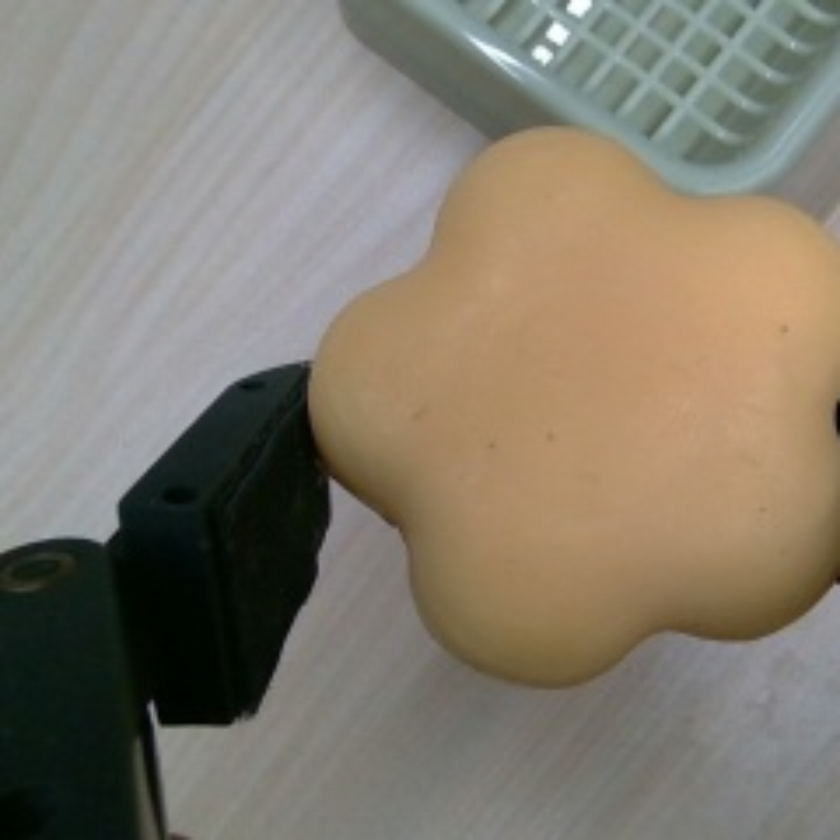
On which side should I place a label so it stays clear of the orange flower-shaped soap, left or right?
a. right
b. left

b

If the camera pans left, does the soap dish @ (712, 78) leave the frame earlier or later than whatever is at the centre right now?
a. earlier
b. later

a

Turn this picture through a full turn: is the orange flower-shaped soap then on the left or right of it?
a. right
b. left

a

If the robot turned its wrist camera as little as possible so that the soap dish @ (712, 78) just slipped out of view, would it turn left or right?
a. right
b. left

b

